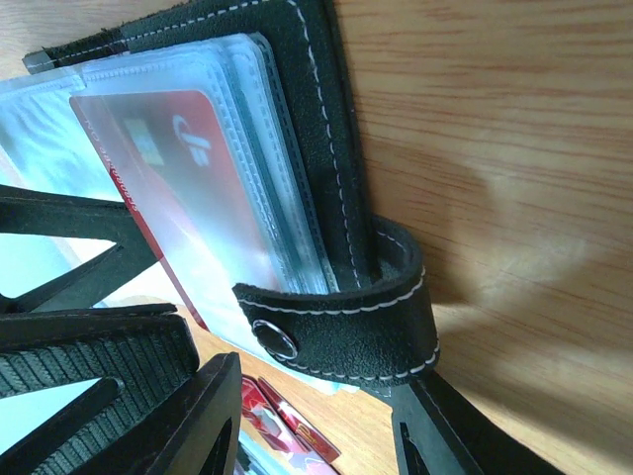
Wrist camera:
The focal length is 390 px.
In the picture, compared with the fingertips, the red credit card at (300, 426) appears lower.
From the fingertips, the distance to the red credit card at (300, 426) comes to 4.7in.
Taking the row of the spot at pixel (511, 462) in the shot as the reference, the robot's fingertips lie above it.
